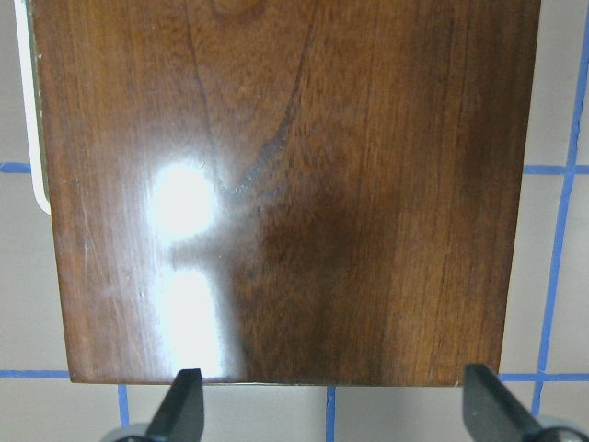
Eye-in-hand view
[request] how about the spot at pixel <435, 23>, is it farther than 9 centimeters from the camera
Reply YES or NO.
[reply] YES.
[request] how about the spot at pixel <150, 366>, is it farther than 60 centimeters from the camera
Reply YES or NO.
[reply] NO.
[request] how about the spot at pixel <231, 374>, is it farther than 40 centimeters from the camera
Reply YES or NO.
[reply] NO.
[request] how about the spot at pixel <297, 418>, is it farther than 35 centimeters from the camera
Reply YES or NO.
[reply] YES.
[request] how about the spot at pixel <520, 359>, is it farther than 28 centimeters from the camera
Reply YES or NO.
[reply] YES.
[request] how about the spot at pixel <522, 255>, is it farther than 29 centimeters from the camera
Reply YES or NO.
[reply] YES.
